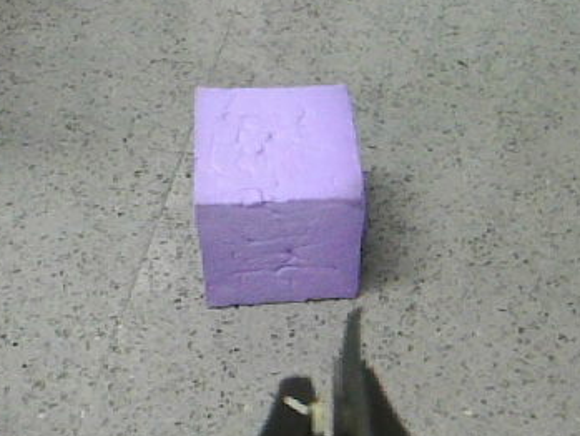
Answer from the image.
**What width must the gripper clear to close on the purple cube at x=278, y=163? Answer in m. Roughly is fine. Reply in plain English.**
0.06 metres, roughly.

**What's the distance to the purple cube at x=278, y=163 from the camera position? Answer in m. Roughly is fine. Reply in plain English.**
It's roughly 0.28 metres from the lens.

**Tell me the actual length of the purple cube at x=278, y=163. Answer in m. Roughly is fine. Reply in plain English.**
around 0.08 metres

